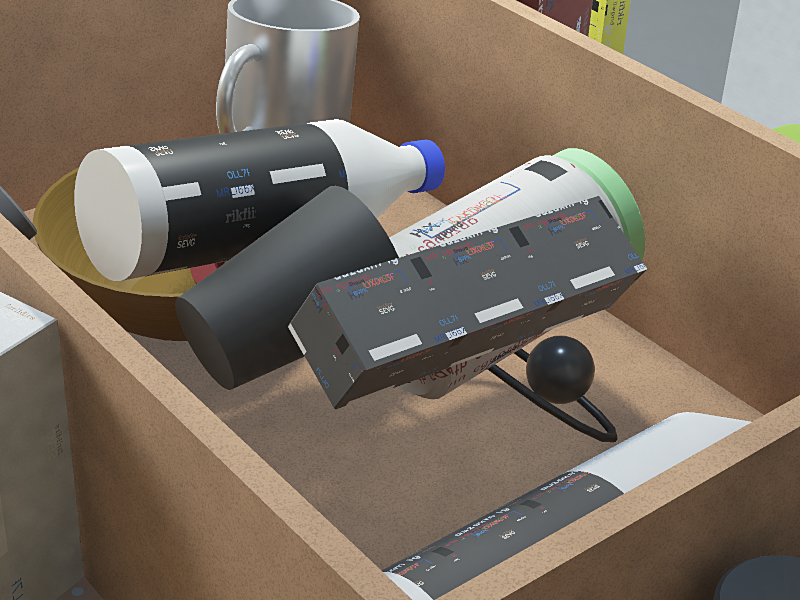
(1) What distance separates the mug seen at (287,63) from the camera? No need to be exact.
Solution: roughly 930 millimetres
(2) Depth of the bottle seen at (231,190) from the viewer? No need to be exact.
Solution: roughly 758 millimetres
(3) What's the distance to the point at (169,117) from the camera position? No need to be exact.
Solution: roughly 1085 millimetres
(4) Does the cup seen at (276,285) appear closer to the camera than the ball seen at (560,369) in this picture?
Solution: yes
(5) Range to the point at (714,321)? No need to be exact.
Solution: roughly 899 millimetres
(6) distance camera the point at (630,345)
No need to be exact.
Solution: roughly 944 millimetres
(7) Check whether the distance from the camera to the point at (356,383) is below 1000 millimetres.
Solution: yes
